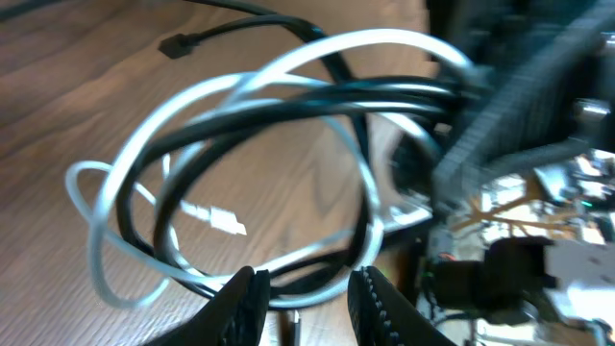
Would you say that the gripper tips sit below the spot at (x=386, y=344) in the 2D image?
no
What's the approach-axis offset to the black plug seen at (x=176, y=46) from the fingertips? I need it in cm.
22 cm
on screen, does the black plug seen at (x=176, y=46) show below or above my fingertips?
above
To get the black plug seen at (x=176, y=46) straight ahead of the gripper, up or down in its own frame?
up
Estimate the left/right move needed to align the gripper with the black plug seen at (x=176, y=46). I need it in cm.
left 12 cm
